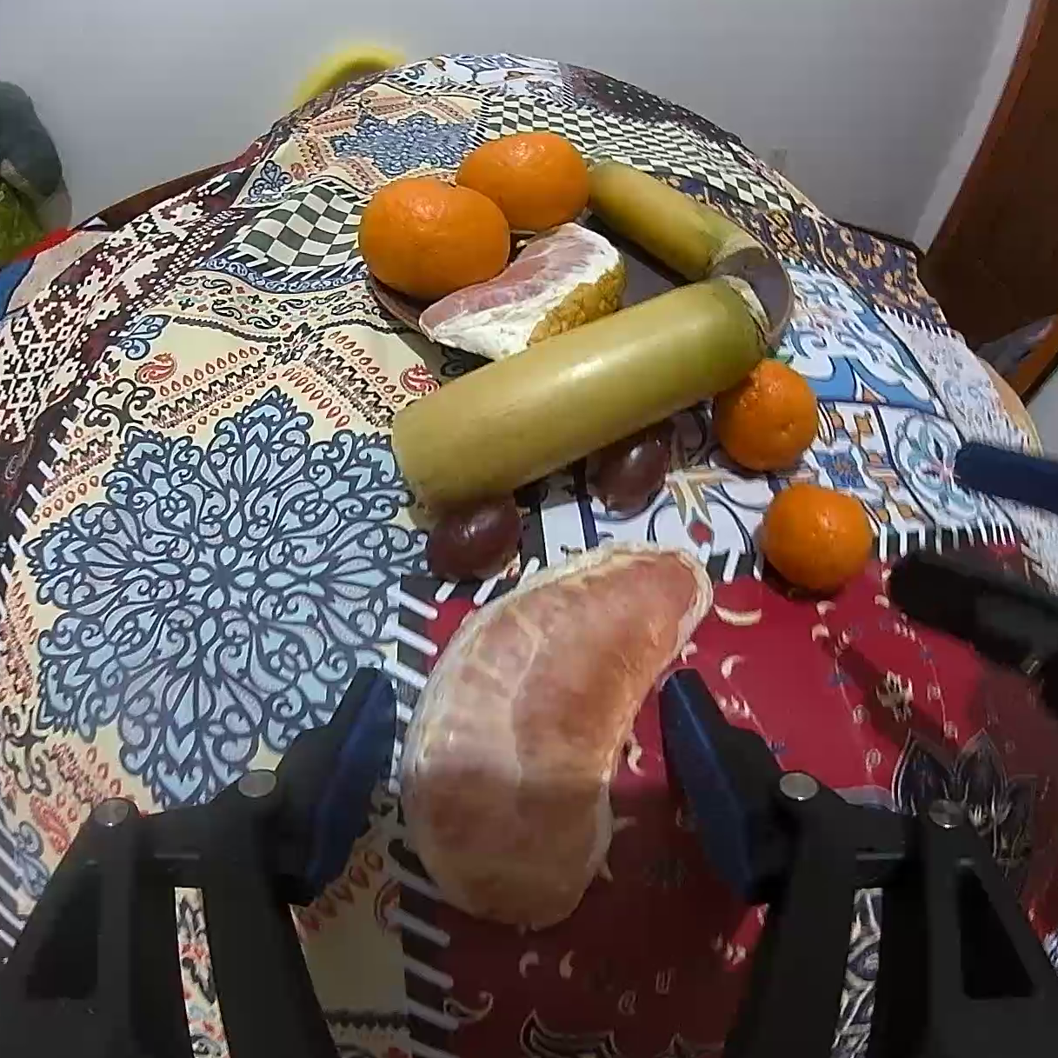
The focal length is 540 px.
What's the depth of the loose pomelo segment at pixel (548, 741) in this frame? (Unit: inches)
3.9in.

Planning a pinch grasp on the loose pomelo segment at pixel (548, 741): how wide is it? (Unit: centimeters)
4.3cm.

